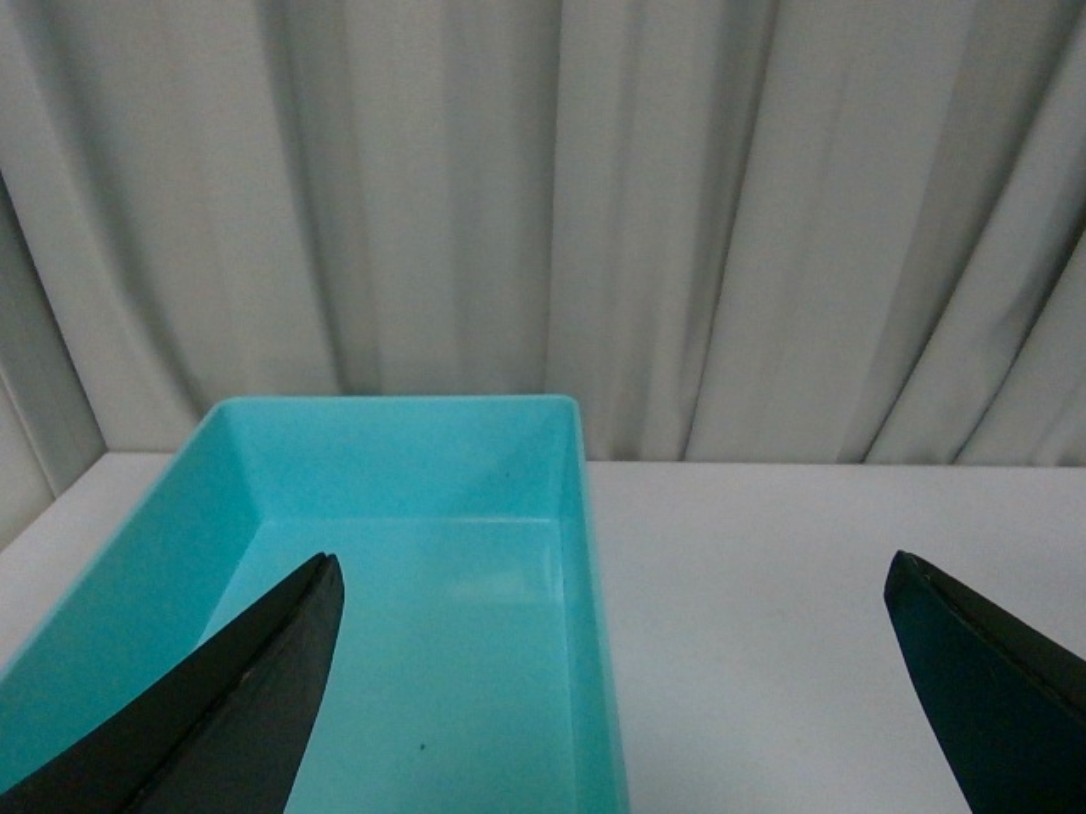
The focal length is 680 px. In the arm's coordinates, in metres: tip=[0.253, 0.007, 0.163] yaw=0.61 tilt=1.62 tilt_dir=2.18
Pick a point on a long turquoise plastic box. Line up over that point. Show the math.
Long turquoise plastic box: pixel (469, 696)
Where the gripper would land: below the picture
Gap right in the picture ≈ -0.042 m
Gap up in the picture ≈ 0.178 m
Picture right, in the arm's axes = (cos(yaw), sin(yaw)) = (cos(0.61), sin(0.61)) = (0.820, 0.573)
Picture up, in the arm's axes = (-sin(yaw), cos(yaw)) = (-0.573, 0.820)
Move = gap right * picture right + gap up * picture up = -0.042 * (0.820, 0.573) + 0.178 * (-0.573, 0.820) = (-0.136, 0.122) m
New position = tip + move = (0.253, 0.007) + (-0.136, 0.122) = (0.117, 0.129) m
Length of the move = sqrt((-0.136)^2 + 0.122^2) = 0.183 m
Lined up to begin with (within 0.02 m)? 0.183 >= 0.02, so no
